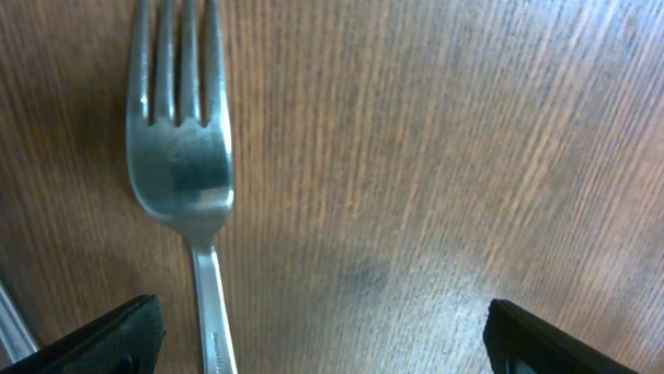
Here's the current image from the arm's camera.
Estimate how far from the lens the surface at [508, 32] is. Answer: roughly 96 millimetres
If I'm looking through this camera, how far away is the surface at [175, 193]? Answer: roughly 93 millimetres
Compare the depth of the surface at [159, 319] and the surface at [8, 353]; which is closer to the camera? Answer: the surface at [159, 319]
Give the depth of the surface at [416, 280] relative to the camera. Answer: roughly 133 millimetres
What depth would a depth sensor at the camera report for the surface at [300, 200]? Answer: roughly 114 millimetres
How far is the surface at [618, 159] from where the picture was taken? Answer: roughly 116 millimetres
